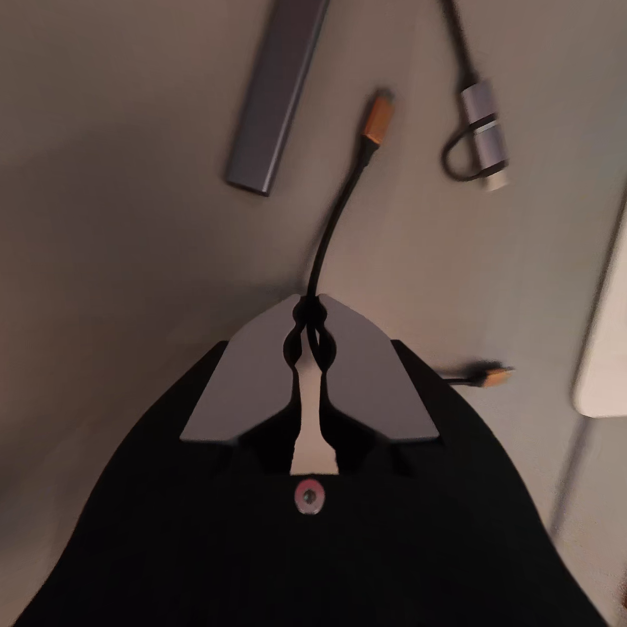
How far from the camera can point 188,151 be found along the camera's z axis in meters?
0.123

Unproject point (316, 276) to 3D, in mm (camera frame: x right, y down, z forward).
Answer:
(2, -20, 143)

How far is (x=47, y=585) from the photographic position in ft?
0.141

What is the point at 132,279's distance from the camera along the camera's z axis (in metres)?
0.126

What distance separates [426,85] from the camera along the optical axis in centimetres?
14.9

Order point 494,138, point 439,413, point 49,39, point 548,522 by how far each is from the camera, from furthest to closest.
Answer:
1. point 548,522
2. point 494,138
3. point 49,39
4. point 439,413

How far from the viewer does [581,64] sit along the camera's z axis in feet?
0.578

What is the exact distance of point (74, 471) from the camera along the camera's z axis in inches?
5.26

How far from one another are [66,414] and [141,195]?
11.2cm

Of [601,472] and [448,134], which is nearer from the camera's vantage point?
[448,134]

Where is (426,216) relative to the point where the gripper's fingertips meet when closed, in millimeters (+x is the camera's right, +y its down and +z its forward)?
(72, -54, 19)

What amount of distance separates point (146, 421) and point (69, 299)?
93 millimetres

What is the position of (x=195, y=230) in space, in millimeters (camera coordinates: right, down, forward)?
(-58, -41, 130)

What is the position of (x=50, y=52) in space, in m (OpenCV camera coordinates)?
(-0.104, -0.103, 0.104)

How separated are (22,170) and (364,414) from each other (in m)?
0.162

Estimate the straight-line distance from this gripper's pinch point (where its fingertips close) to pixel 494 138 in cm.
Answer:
14.7

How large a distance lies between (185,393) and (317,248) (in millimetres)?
102

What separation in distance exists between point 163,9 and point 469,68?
0.156 m

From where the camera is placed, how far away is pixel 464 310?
185 mm

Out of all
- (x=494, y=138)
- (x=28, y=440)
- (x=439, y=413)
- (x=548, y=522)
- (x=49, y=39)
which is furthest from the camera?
(x=548, y=522)

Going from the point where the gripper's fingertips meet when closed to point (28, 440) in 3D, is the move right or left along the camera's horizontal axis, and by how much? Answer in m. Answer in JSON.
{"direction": "left", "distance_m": 0.135}

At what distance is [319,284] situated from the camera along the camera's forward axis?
0.152 meters

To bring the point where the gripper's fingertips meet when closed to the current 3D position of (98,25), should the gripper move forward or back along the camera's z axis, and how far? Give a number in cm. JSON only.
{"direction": "back", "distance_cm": 3.9}

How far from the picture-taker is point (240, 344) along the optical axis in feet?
0.311

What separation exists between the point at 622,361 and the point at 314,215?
312mm

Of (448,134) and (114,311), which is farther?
(448,134)

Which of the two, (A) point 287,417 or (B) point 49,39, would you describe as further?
(B) point 49,39
